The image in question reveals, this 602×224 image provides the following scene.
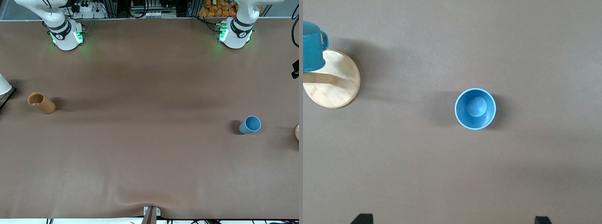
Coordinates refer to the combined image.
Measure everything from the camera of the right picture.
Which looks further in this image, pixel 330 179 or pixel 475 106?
pixel 330 179

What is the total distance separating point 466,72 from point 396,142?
0.232 m

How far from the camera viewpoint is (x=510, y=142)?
623mm

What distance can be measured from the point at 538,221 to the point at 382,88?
554 millimetres

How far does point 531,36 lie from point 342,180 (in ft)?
1.824

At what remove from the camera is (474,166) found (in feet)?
2.089

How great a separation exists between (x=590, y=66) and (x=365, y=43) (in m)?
0.508

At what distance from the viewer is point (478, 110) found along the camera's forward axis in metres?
0.622

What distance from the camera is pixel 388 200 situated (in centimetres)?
66.6

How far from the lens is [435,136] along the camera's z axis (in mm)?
641

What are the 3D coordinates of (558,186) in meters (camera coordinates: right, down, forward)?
(0.251, 0.176, 0.620)

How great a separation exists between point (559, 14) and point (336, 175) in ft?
2.088

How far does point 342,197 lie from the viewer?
2.221 feet

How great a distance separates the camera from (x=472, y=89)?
572mm

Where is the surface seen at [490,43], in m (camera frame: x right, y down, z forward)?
(0.084, -0.150, 0.611)

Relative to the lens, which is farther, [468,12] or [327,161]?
[327,161]

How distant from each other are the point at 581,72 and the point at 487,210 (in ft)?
1.273

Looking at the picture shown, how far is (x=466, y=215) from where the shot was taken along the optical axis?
64.9cm

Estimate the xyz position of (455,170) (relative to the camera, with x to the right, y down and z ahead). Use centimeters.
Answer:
(0.8, 14.0, 64.2)

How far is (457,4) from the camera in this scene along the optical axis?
611 mm

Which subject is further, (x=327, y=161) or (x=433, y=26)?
(x=327, y=161)
